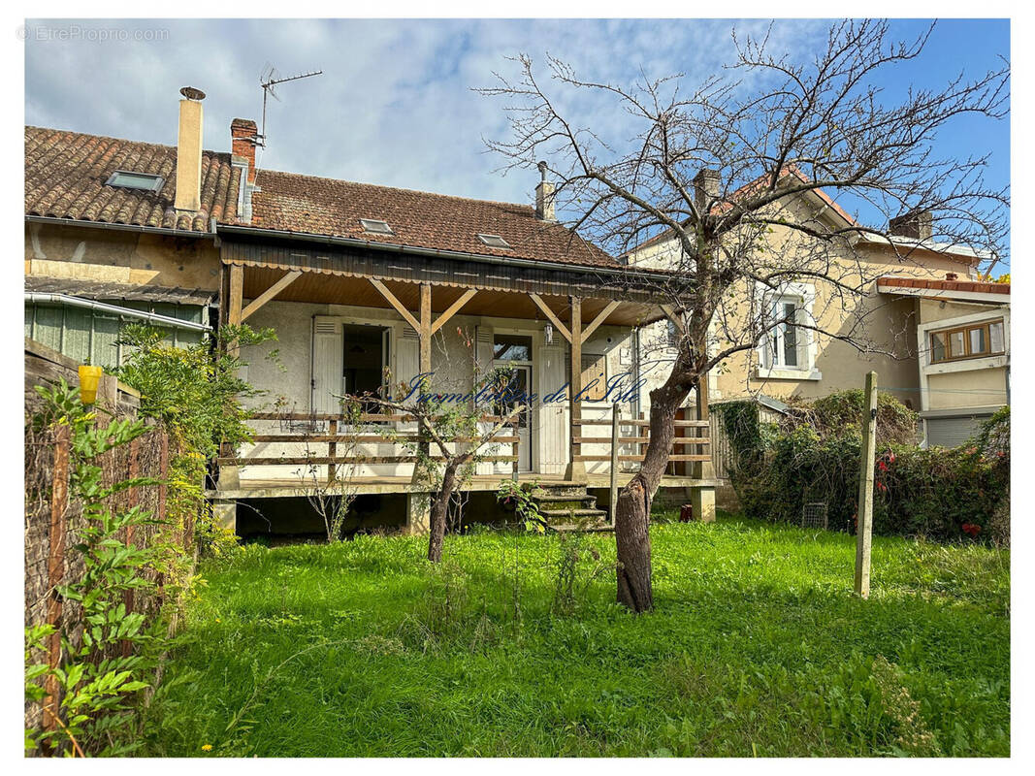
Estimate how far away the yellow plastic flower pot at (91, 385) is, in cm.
254.1
